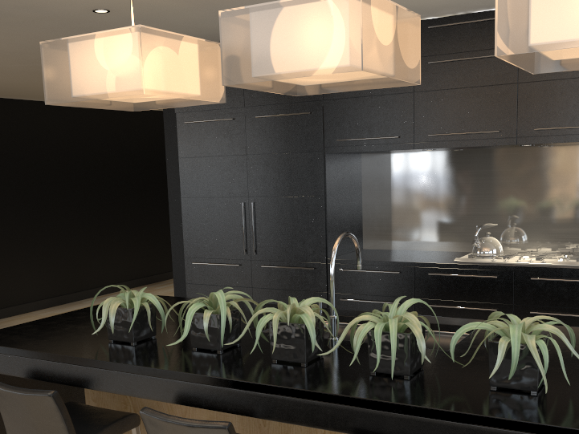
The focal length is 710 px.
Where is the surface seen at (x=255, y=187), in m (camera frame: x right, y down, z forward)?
(-0.28, -0.24, 5.85)

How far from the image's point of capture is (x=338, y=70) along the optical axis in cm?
234

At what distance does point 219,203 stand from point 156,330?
10.00ft

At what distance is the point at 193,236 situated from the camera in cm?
620

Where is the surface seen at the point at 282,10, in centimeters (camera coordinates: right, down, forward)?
(-2, -68, 243)

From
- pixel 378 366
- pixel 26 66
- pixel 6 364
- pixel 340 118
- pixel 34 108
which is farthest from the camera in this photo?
pixel 34 108

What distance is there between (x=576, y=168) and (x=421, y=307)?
60.1 inches

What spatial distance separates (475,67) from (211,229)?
2.52 metres

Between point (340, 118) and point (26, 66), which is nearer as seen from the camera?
point (340, 118)

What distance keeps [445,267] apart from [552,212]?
0.98 meters

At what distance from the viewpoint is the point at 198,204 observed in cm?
615

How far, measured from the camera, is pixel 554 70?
8.29 feet

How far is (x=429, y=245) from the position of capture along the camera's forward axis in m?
5.87

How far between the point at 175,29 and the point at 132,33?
2.45 meters

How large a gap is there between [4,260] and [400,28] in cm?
757

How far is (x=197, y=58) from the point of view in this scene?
3037 millimetres

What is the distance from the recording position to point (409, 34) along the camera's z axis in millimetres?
2653

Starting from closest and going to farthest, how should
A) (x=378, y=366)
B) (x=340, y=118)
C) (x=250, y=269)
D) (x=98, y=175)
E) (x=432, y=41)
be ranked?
(x=378, y=366)
(x=432, y=41)
(x=340, y=118)
(x=250, y=269)
(x=98, y=175)

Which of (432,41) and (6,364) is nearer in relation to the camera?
(6,364)

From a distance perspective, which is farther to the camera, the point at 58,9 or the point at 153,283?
the point at 153,283

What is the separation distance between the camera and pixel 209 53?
3112 millimetres

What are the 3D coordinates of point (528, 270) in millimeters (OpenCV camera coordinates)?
(1621, 367, 4819)

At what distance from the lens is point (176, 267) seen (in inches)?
250
